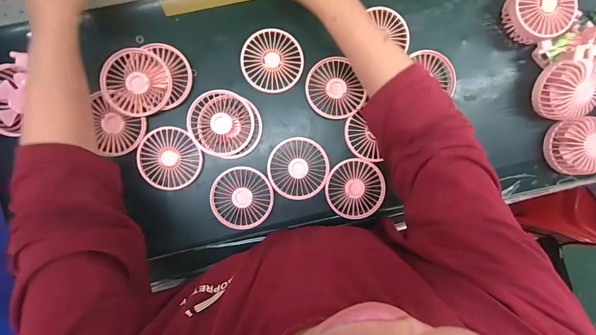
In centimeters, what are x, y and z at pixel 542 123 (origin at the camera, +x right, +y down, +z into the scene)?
(37.9, -6.8, 47.5)

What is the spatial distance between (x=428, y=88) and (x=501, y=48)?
9.04 inches

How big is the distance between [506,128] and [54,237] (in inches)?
24.01

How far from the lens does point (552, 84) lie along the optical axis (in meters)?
0.446

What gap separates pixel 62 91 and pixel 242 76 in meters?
0.208

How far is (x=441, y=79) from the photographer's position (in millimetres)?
474

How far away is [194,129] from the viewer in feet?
1.392

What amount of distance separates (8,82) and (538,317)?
1.979 ft

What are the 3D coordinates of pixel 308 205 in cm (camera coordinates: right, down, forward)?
(1.6, 5.6, 45.4)

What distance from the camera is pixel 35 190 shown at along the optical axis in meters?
0.308

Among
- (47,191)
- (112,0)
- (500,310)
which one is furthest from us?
(112,0)

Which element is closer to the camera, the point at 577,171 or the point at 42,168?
the point at 42,168

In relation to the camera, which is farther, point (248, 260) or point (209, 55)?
point (209, 55)

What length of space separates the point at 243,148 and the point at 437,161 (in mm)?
257

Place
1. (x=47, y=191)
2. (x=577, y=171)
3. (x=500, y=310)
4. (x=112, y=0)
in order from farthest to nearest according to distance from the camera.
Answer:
(x=577, y=171)
(x=112, y=0)
(x=47, y=191)
(x=500, y=310)

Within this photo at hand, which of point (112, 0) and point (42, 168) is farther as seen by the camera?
point (112, 0)

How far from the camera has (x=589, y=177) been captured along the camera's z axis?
47.8 centimetres

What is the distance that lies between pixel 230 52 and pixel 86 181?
242mm

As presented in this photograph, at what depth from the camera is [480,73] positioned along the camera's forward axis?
47.0 cm

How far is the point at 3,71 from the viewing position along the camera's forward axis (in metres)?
0.390

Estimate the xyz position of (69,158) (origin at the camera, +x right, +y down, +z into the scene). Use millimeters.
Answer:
(-245, -10, 329)

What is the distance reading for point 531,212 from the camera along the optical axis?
0.810 m

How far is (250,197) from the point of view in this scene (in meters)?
0.449
